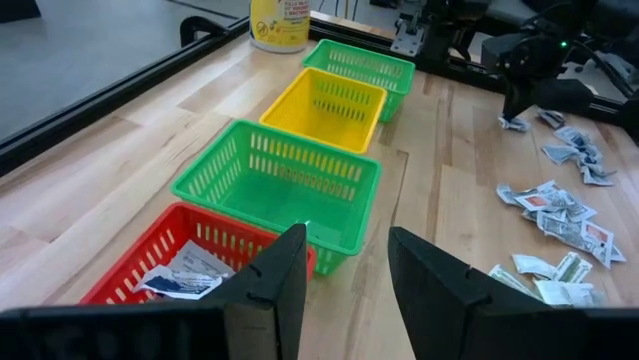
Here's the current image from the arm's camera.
In the eye-in-hand camera, the up/down gap between the gripper's aim and the red bin located at <184, 265> is 8.3 centimetres down.
Relative to the gripper, the red bin located at <184, 265> is on the left.
The remaining forward travel before the fingers are even with the red bin located at <184, 265> is 10.6 centimetres.
